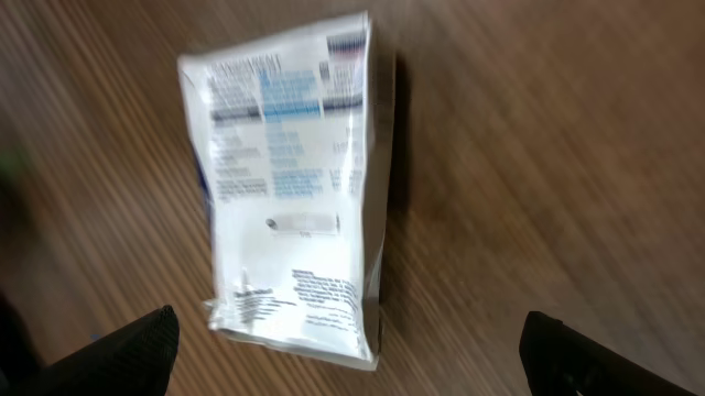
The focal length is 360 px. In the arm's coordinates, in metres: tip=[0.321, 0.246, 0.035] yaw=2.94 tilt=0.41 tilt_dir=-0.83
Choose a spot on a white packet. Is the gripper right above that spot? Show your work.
White packet: at (290, 94)
Spot straight below the gripper: (378, 282)
Offset right in the picture ≈ -0.026 m
Offset up in the picture ≈ 0.062 m
Picture right, in the arm's axes = (cos(yaw), sin(yaw)) = (cos(2.94), sin(2.94)) = (-0.980, 0.200)
Picture up, in the arm's axes = (-sin(yaw), cos(yaw)) = (-0.200, -0.980)
Move = offset right * picture right + offset up * picture up = -0.026 * (-0.980, 0.200) + 0.062 * (-0.200, -0.980) = (0.013, -0.066) m
Goal = tip + move = (0.321, 0.246) + (0.013, -0.066) = (0.334, 0.180) m
Length of the move = sqrt(0.013^2 + (-0.066)^2) = 0.067 m
Lined up (within 0.02 m)? 0.067 >= 0.02, so no
